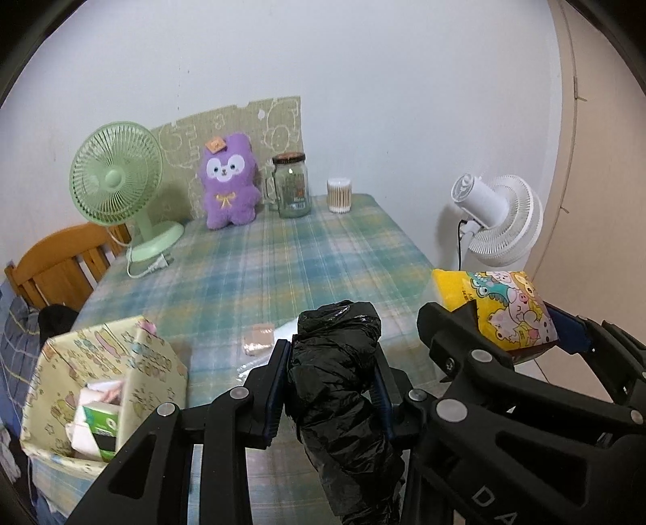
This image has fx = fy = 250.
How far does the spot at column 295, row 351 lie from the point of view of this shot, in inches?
approx. 4.1 in

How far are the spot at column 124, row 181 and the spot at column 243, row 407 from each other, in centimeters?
approx. 49.8 cm

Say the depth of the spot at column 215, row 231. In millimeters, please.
approx. 534 mm

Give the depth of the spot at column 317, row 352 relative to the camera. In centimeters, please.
approx. 9.7 cm

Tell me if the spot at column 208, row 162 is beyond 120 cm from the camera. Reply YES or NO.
NO

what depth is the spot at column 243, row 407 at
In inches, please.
approx. 2.8 in

